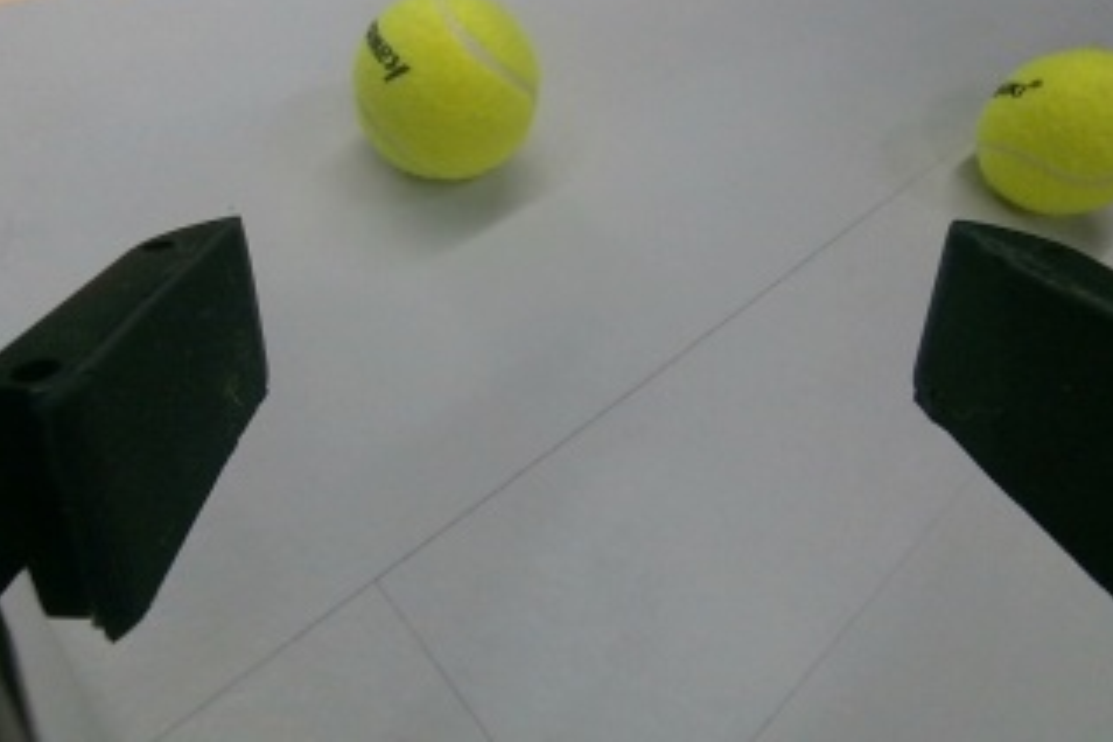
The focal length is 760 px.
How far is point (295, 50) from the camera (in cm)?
32.5
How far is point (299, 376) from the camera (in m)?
0.231
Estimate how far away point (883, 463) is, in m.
0.245
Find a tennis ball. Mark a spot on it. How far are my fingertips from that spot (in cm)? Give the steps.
Where the fingertips would meet: pixel (575, 289), depth: about 10.8 cm
Tennis ball: pixel (1076, 120), depth: about 28.7 cm
Ahead = object depth - fingertip depth = 28.7 - 10.8 = 17.9 cm
Right of the fingertips: about 19.9 cm
Down from the fingertips: about -7.2 cm
Total distance = sqrt(ahead^2 + right^2 + down^2) = sqrt(17.9^2 + 19.9^2 + (-7.2)^2) = 27.7 cm
